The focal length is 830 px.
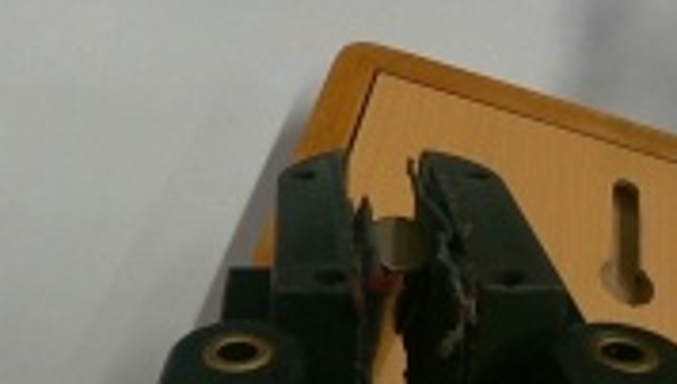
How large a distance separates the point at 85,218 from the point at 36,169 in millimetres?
16

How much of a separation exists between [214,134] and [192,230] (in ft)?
0.09

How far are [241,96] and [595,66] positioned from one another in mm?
95

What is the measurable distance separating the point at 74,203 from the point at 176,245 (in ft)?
0.07

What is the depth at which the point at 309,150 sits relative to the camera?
5.84 inches

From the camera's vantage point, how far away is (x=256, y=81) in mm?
192

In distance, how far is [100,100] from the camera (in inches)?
7.03

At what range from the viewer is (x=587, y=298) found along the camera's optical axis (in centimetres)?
13.8

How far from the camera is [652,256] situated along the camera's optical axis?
14.9 cm

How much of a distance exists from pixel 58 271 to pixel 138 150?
0.03 m

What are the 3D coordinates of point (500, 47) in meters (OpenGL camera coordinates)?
(0.042, 0.038, -0.217)

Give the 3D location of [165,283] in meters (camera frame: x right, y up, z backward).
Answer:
(-0.032, -0.017, -0.152)

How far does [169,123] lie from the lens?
178 millimetres

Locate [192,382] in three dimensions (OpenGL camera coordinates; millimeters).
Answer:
(-12, -15, -64)

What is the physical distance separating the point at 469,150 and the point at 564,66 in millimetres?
71

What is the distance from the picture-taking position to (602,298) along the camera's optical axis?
0.14 m

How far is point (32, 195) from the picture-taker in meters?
0.16

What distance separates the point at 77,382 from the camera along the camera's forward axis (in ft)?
0.45
